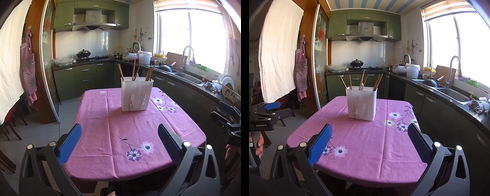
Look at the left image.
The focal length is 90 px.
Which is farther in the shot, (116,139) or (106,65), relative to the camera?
(106,65)

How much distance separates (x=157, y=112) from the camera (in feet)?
1.484

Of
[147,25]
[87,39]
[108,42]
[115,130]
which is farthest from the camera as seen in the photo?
[108,42]

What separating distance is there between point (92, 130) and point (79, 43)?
220.9cm

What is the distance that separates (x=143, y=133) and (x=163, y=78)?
32.27 inches

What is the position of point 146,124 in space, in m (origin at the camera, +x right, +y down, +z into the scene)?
(0.114, 0.110, 0.375)

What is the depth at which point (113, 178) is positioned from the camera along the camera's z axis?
0.185 meters

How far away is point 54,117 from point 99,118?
124.1 centimetres

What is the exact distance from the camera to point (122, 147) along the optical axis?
0.282 m

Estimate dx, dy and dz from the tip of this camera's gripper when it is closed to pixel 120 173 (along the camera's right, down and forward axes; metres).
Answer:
(0.004, 0.174, 0.067)

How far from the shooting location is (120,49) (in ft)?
7.476

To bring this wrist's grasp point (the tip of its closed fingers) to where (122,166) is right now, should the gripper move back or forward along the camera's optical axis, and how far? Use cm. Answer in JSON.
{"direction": "forward", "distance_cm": 8.9}

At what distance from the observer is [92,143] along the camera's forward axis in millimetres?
291

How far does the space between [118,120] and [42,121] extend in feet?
5.355

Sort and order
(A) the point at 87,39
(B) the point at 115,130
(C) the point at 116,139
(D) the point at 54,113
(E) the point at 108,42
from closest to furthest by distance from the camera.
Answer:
(C) the point at 116,139 < (B) the point at 115,130 < (D) the point at 54,113 < (A) the point at 87,39 < (E) the point at 108,42

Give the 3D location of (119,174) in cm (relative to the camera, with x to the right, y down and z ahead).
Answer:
(-0.1, 21.1, 19.5)

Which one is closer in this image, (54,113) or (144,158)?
(144,158)

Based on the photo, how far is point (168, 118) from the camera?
1.326 ft

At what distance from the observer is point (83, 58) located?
5.914 feet

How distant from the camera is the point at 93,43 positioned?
1963 mm

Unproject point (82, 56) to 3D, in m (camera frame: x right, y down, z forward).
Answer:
(-0.786, -0.888, 1.702)

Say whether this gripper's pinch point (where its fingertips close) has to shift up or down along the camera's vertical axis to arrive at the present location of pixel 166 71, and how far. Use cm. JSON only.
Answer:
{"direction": "up", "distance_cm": 39.9}

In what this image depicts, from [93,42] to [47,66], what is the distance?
51.83 inches

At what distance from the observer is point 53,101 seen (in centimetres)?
122.8

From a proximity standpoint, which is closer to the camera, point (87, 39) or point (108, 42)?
point (87, 39)

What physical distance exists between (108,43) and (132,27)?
75.9 centimetres

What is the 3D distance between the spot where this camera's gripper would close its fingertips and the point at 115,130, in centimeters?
23.6
